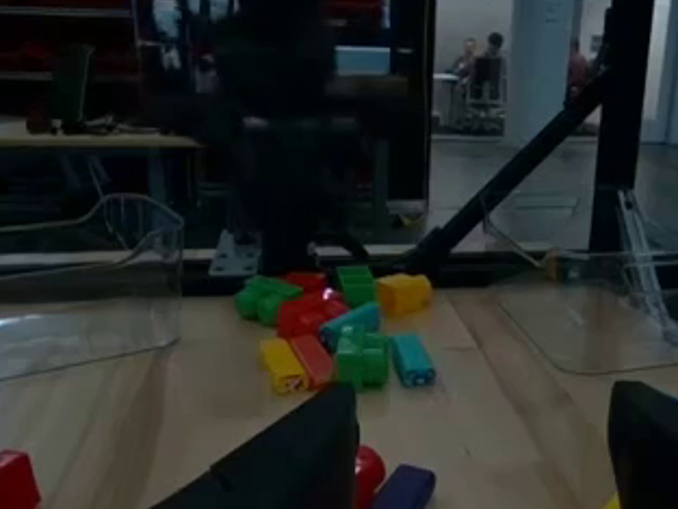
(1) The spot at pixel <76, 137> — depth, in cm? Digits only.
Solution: 290.1
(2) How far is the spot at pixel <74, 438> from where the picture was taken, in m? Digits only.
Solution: 0.482
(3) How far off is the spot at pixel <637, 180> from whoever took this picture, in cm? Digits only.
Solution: 76.9
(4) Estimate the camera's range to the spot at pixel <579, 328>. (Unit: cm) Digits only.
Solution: 64.1
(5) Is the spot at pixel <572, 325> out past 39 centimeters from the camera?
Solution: yes
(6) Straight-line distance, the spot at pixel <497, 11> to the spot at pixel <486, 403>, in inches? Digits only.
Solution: 159.7
